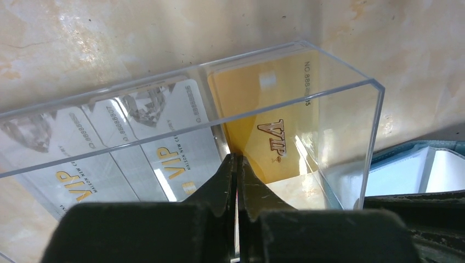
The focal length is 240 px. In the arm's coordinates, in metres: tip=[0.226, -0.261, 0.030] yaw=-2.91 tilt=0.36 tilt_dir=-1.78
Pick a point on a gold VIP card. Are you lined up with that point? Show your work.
Gold VIP card: pixel (270, 136)
Spot straight below the gripper: (232, 146)
Gap right in the picture ≈ 0.021 m
Gap up in the picture ≈ 0.018 m
Picture right, in the arm's axes = (cos(yaw), sin(yaw)) = (cos(-2.91), sin(-2.91)) = (-0.973, -0.230)
Picture up, in the arm's axes = (-sin(yaw), cos(yaw)) = (0.230, -0.973)
Move = gap right × picture right + gap up × picture up = 0.021 × (-0.973, -0.230) + 0.018 × (0.230, -0.973) = (-0.016, -0.022) m
Target = tip + move = (0.226, -0.261) + (-0.016, -0.022) = (0.210, -0.283) m
Length of the move = √((-0.016)² + (-0.022)²) = 0.027 m
Lined up (within 0.02 m)? 0.027 ≥ 0.02, so no
